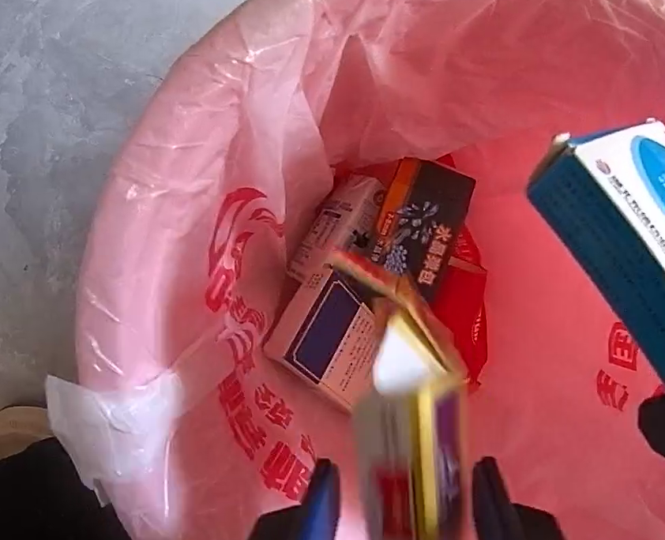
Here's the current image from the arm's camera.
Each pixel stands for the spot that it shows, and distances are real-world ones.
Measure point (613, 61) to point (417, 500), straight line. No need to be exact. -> ~159 mm
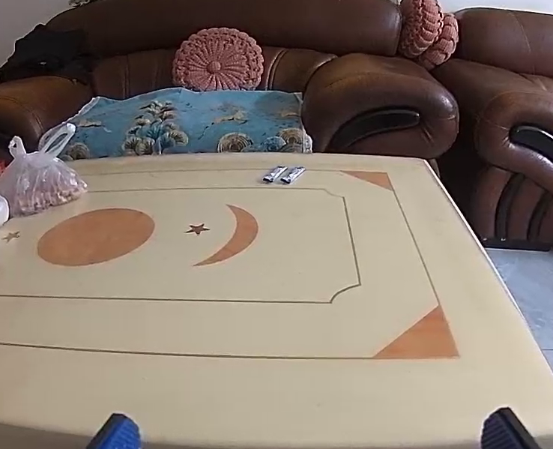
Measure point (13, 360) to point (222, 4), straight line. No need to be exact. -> ~1756 mm
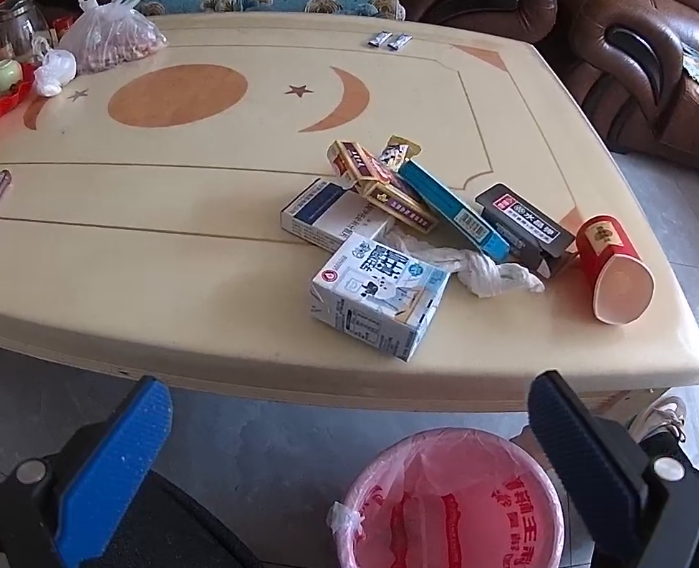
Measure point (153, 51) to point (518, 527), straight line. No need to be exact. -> ~933 mm
